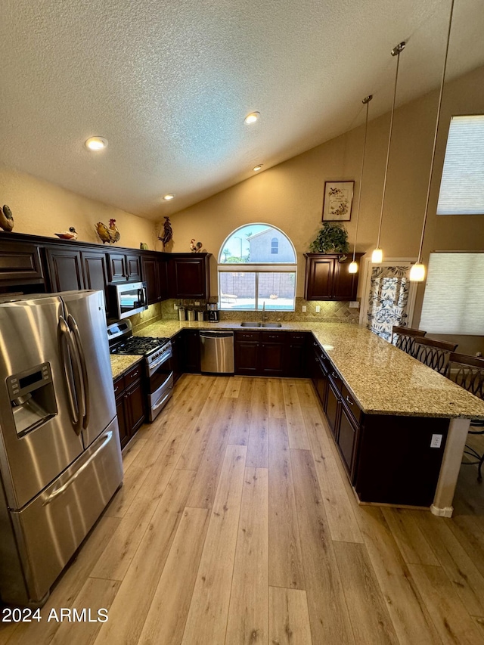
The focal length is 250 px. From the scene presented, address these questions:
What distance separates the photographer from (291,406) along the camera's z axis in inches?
144

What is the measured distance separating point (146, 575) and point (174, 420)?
1.73 m

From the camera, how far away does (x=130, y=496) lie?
2230mm

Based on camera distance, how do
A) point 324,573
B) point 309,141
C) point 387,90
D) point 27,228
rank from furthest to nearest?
point 309,141 → point 387,90 → point 27,228 → point 324,573

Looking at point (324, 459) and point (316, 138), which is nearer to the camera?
point (324, 459)

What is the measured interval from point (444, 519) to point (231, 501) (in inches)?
67.9

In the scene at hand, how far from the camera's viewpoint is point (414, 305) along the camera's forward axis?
4598 millimetres

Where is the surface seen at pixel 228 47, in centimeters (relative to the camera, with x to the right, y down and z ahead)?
(-10, -198, 182)

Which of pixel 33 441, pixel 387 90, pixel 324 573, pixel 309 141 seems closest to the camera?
pixel 33 441

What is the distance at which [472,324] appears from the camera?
457cm

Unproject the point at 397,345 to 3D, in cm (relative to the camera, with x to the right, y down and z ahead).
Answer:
(240, 35, 391)

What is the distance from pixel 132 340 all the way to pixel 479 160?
621 centimetres

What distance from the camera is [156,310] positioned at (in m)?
4.97

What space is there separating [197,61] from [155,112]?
54 centimetres

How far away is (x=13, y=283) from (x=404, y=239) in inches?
208

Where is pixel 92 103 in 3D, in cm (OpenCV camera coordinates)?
(-108, -158, 183)

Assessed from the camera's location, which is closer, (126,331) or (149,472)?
(149,472)

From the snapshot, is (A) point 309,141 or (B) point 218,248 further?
(B) point 218,248

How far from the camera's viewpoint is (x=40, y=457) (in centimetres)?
144

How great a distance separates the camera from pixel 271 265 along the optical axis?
4875mm

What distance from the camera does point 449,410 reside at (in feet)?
6.11

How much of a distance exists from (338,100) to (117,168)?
2733mm

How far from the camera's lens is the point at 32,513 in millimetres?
1403
